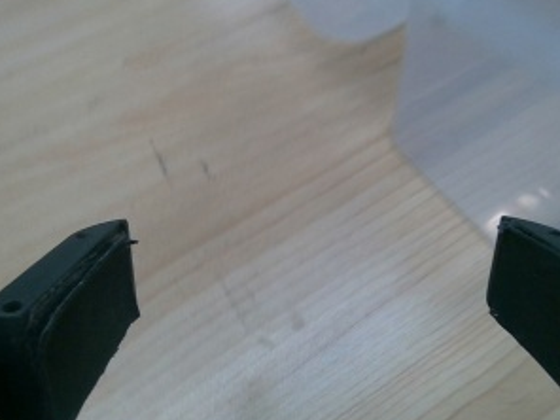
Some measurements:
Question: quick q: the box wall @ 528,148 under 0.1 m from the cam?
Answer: no

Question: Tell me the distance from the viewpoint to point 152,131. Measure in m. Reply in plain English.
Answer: Looks like 0.251 m.

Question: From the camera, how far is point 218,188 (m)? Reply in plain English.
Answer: That's 0.225 m.

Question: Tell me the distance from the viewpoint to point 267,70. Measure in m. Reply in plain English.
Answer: Looks like 0.270 m.

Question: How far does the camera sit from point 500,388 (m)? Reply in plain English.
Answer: It's roughly 0.164 m from the lens.

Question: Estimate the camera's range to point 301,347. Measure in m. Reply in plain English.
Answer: I'd estimate 0.178 m.

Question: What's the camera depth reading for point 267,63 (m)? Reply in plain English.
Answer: 0.273 m.

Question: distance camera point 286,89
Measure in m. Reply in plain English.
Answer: I'd estimate 0.260 m.

